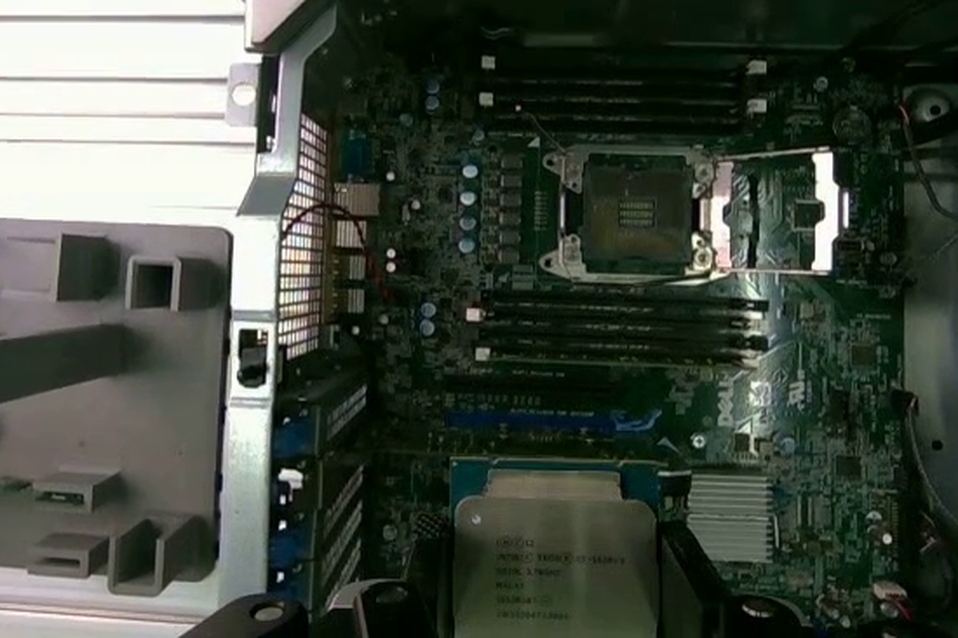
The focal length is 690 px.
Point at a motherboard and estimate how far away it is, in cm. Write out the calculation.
Pixel: (605, 258)
Edges: (358, 331), (902, 338)
Size in the image = √((902 − 358)² + (338 − 331)²) = 544 px
Real size ≈ 29.1 cm
Distance = focal length × real size ÷ size in the image = 690 × 29.1 ÷ 544 = 36.9 cm
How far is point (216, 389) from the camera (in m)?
0.403
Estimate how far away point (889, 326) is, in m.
0.363
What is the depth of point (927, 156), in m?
0.382
